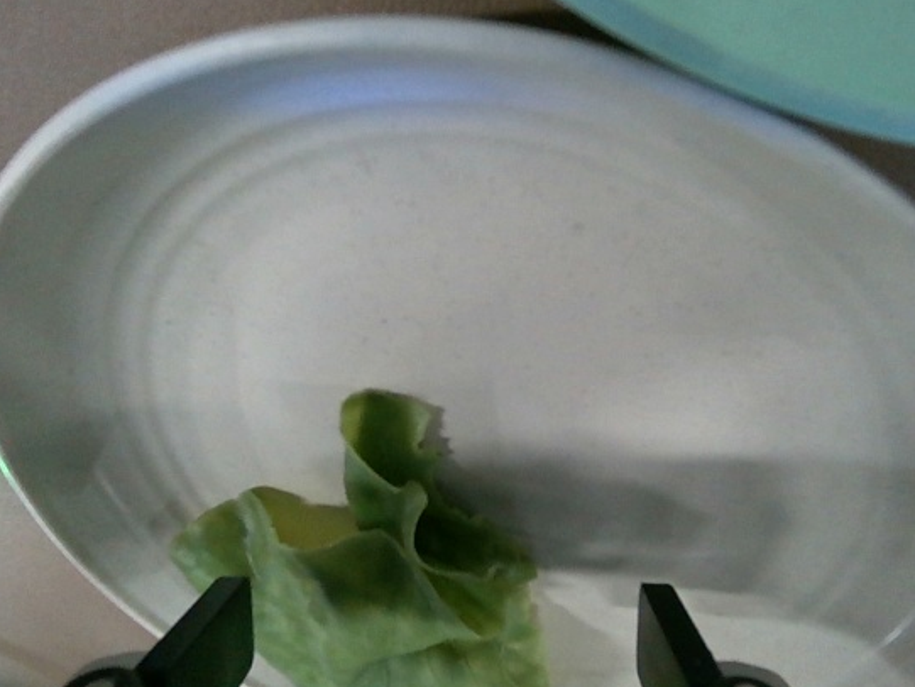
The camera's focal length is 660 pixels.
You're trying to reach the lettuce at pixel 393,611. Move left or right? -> left
